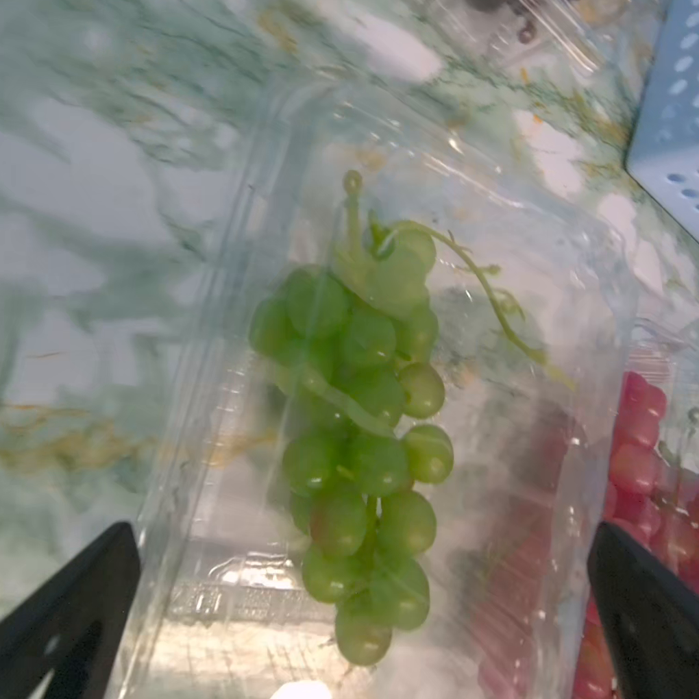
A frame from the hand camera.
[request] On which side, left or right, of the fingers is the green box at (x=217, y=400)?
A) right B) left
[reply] B)
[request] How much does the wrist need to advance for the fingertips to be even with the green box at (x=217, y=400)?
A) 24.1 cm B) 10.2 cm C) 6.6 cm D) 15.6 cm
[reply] C)
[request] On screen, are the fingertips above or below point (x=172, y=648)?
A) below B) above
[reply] B)
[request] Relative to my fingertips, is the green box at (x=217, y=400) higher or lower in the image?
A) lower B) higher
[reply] B)
